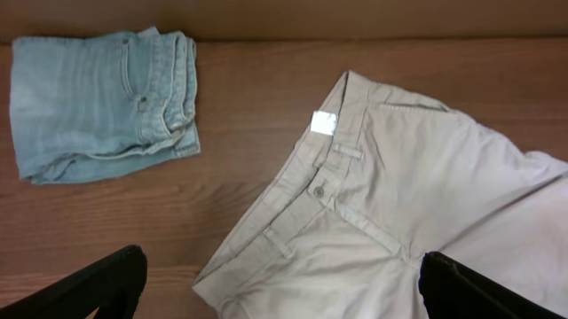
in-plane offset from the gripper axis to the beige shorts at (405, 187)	right: 0.200 m, down: 0.181 m
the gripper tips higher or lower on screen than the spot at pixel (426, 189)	lower
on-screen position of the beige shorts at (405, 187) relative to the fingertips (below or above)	above
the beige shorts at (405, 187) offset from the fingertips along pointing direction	0.344 m
